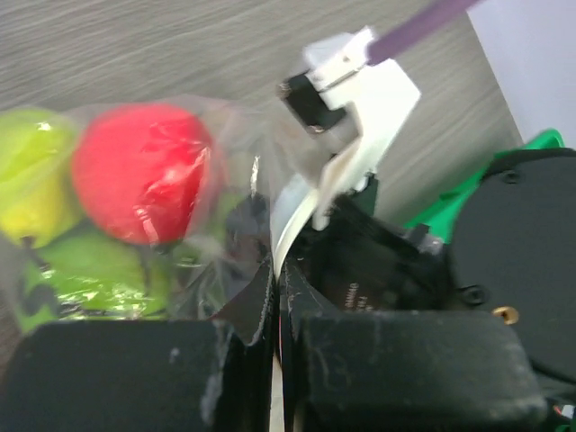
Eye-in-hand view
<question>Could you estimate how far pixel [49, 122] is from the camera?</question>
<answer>Approx. 0.243 metres</answer>
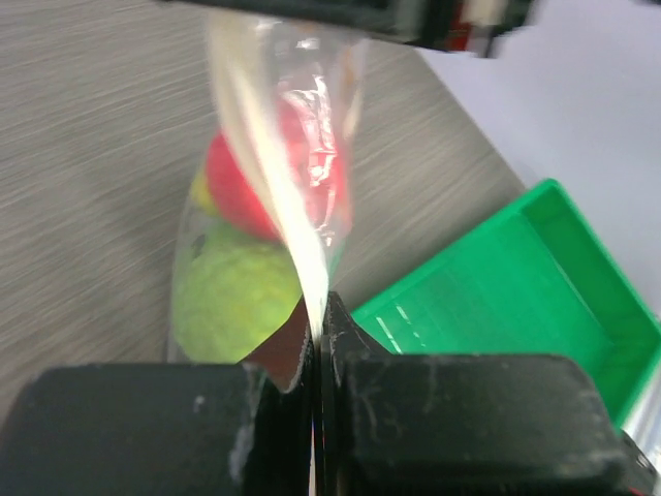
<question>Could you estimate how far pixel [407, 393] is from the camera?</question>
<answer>Approx. 0.033 metres</answer>
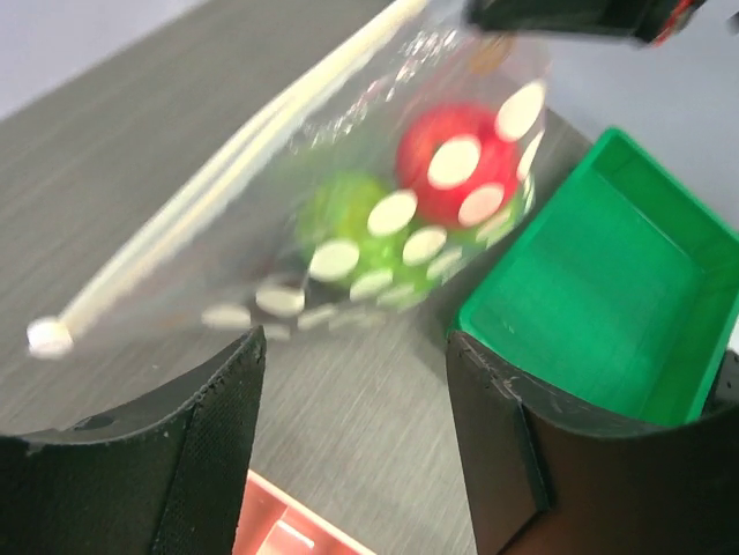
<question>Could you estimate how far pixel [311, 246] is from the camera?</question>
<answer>Approx. 0.242 metres</answer>
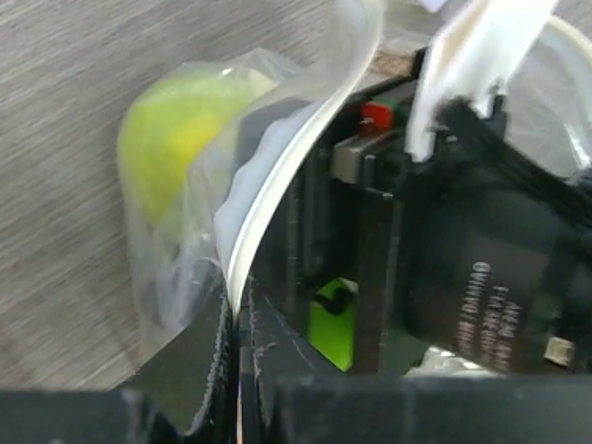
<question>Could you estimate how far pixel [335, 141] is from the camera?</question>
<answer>Approx. 0.159 metres</answer>
